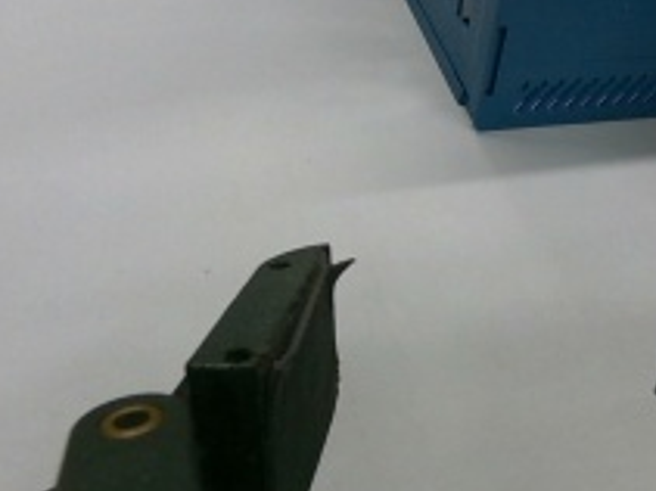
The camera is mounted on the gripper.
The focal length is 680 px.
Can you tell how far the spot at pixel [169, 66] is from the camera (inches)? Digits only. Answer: 10.0
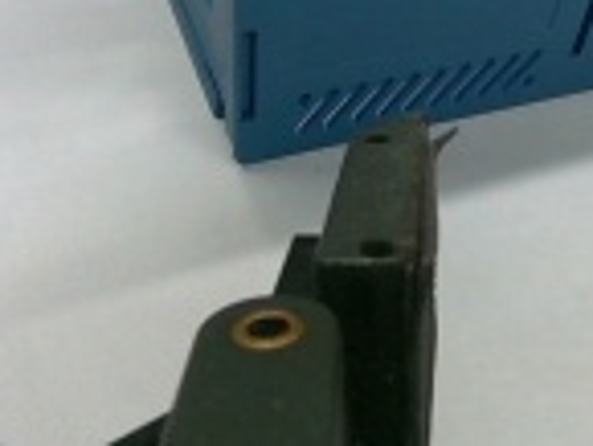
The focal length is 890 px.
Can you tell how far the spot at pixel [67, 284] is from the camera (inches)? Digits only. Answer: 7.4
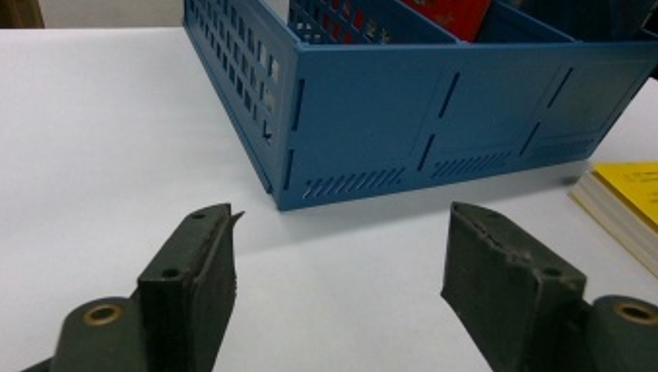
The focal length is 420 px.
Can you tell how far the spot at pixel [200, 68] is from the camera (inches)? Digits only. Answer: 13.2
